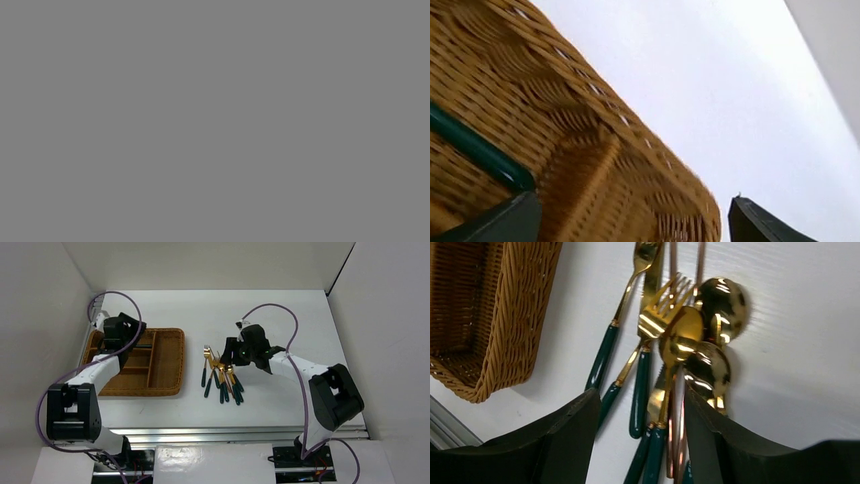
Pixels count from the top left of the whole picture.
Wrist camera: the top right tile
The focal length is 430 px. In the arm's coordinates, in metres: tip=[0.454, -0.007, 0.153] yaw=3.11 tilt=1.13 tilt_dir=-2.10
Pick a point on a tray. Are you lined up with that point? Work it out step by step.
Tray: at (664, 190)
Going straight down, the gripper lands at: (469, 189)
Error right in the picture ≈ 0.121 m
Error up in the picture ≈ -0.002 m
Picture right, in the arm's axes = (cos(yaw), sin(yaw)) = (cos(3.11), sin(3.11)) = (-1.000, 0.032)
Picture up, in the arm's axes = (-sin(yaw), cos(yaw)) = (-0.032, -1.000)
Move = error right × picture right + error up × picture up = 0.121 × (-1.000, 0.032) + (-0.002) × (-0.032, -1.000) = (-0.121, 0.006) m
New position = tip + move = (0.454, -0.007) + (-0.121, 0.006) = (0.333, -0.001) m
Length of the move = √((-0.121)² + 0.006²) = 0.121 m
Lined up (within 0.02 m)? 0.121 ≥ 0.02, so no
